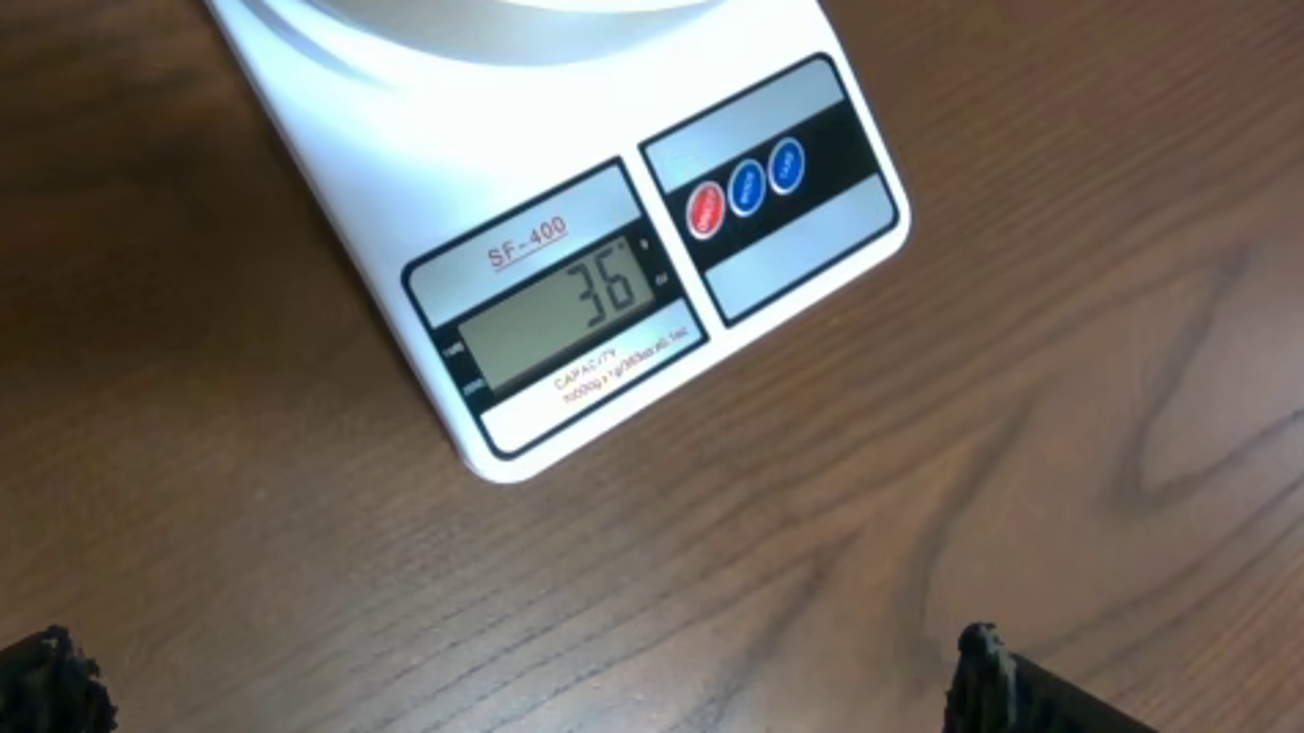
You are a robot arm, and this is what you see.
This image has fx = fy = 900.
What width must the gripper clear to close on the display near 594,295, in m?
0.018 meters, roughly.
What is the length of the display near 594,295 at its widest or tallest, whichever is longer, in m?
Estimated 0.050 meters.
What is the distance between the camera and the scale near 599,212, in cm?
23.2 centimeters from the camera.
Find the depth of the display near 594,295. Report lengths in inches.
9.1 inches from the camera.
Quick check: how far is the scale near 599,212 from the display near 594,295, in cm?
Around 2.2 centimeters, point to point.
